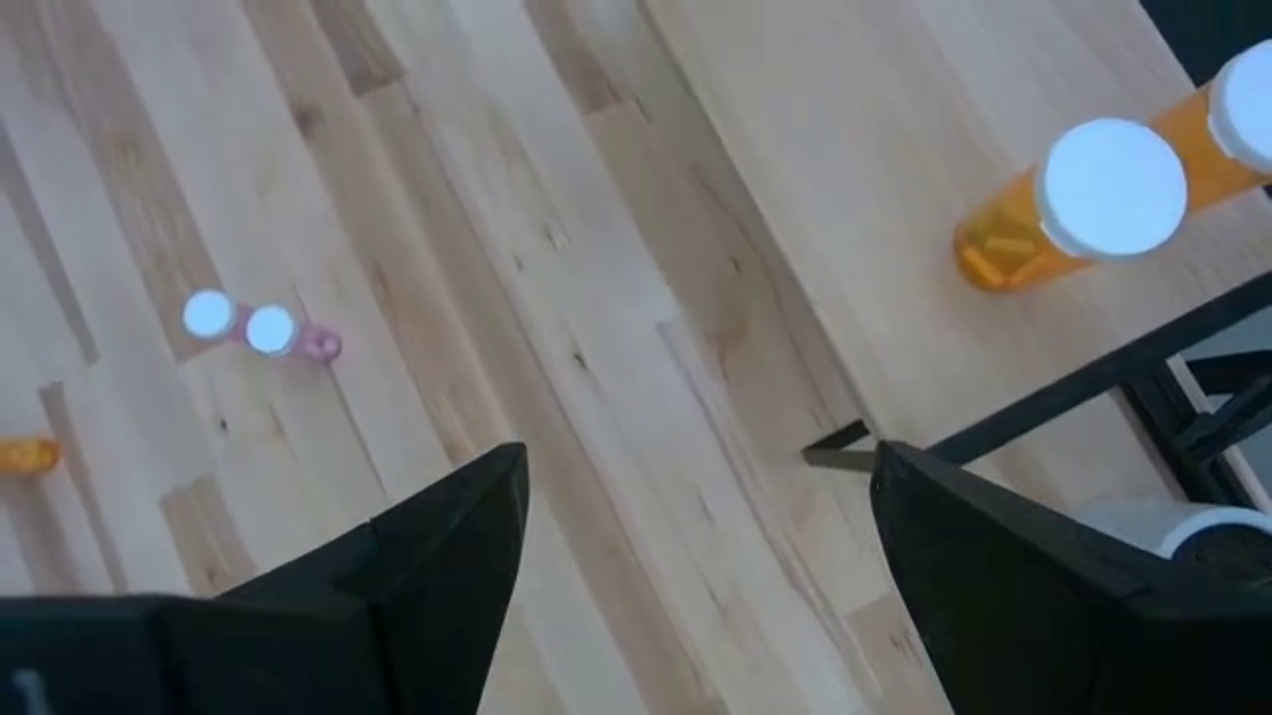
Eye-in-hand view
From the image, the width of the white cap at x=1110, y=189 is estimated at 4.7 centimetres.
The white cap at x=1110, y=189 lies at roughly 20.2 centimetres from the camera.
